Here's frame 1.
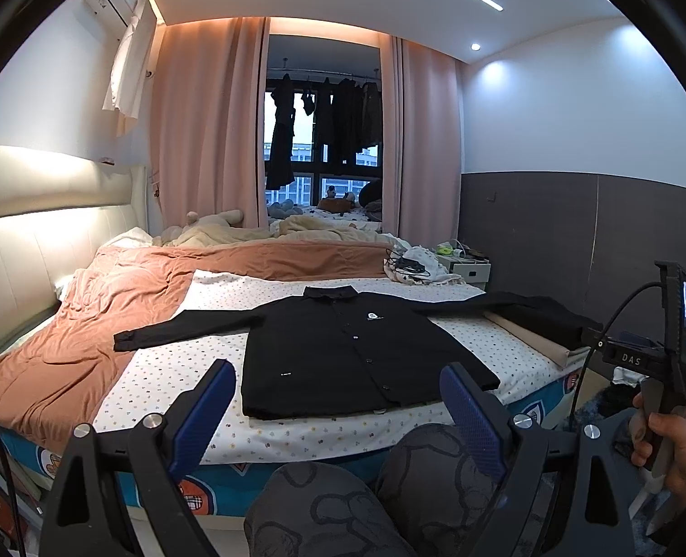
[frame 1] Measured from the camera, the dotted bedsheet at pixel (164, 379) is 41.7 centimeters away.
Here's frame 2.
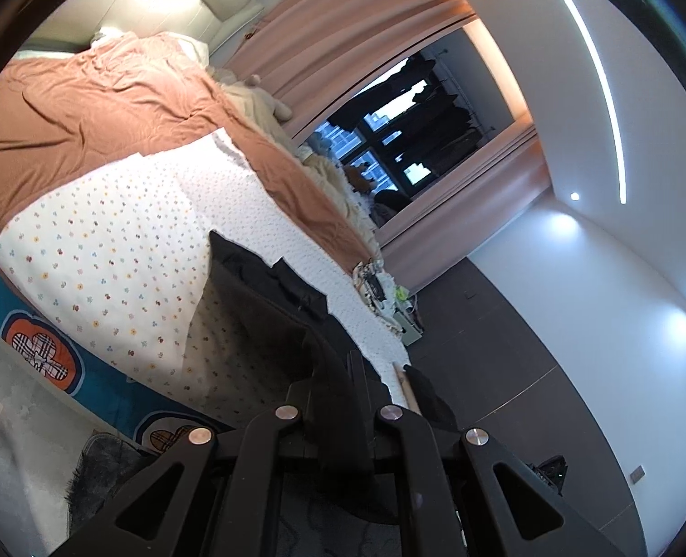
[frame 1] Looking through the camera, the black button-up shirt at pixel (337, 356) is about 54.2 centimeters away.
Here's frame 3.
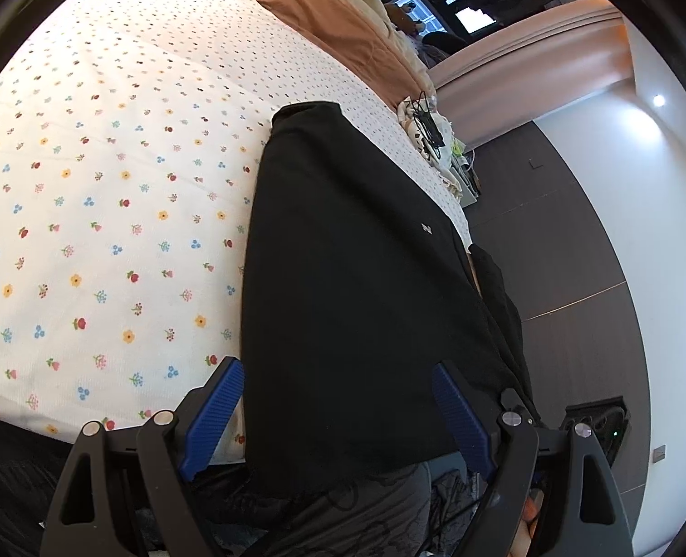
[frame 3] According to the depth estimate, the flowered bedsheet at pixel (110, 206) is 12.8 centimeters from the camera.
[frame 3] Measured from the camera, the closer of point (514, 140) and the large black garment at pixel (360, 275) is the large black garment at pixel (360, 275).
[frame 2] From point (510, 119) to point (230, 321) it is 264.0 centimeters.
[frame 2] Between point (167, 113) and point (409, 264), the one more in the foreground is point (167, 113).
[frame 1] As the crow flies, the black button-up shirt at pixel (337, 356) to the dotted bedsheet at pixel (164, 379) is 34.5 centimeters.
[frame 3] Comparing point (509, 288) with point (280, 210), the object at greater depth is point (509, 288).
